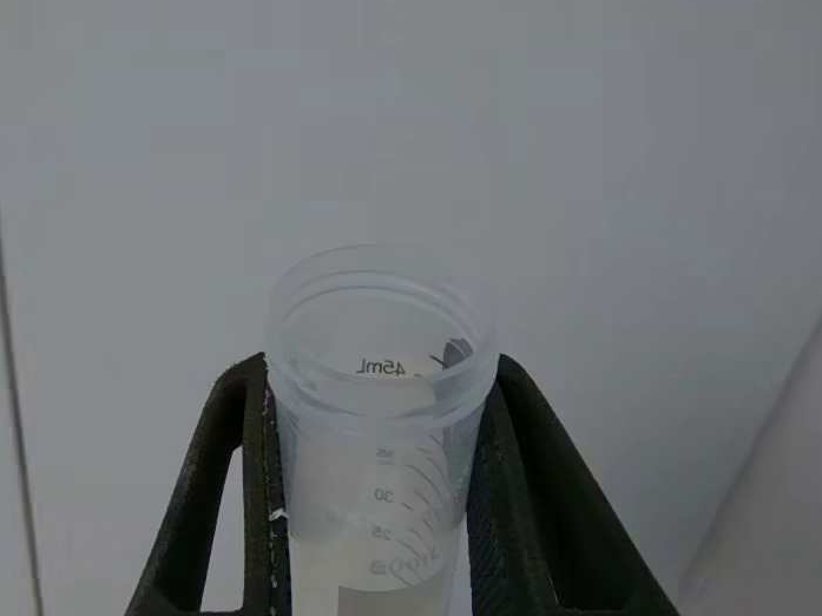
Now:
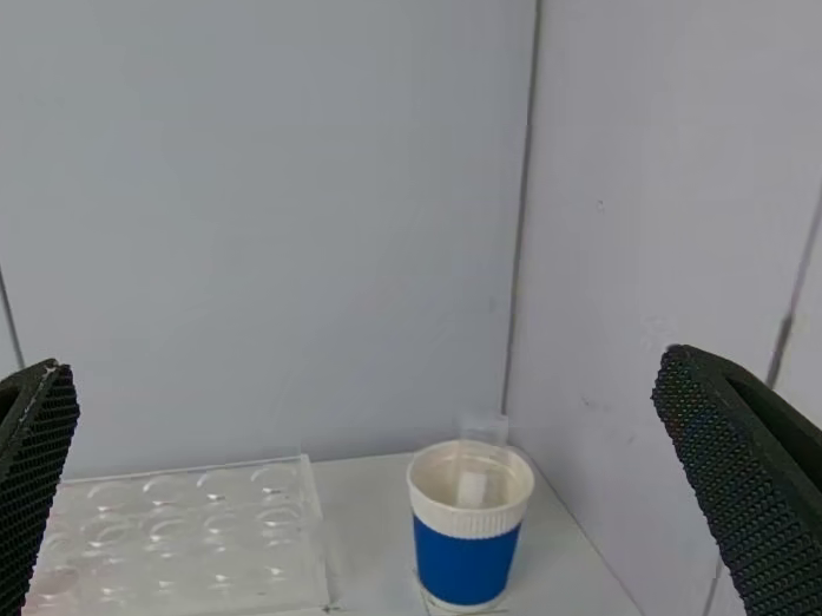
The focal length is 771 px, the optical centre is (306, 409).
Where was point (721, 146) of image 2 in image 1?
out of view
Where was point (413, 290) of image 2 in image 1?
hidden
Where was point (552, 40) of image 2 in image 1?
out of view
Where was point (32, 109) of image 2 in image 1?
[114, 215]
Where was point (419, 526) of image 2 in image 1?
out of view
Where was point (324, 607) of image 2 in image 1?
out of view
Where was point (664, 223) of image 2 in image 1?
out of view
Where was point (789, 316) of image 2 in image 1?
out of view
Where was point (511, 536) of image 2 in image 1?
out of view
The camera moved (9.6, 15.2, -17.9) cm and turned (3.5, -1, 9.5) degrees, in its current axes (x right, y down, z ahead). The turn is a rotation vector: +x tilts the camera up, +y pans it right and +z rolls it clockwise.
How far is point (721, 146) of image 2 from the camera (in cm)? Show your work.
In image 1: out of view, so can't triangulate
Estimated depth: about 36.5 cm
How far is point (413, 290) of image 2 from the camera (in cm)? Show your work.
In image 1: hidden, so can't triangulate
Estimated depth: about 61.3 cm
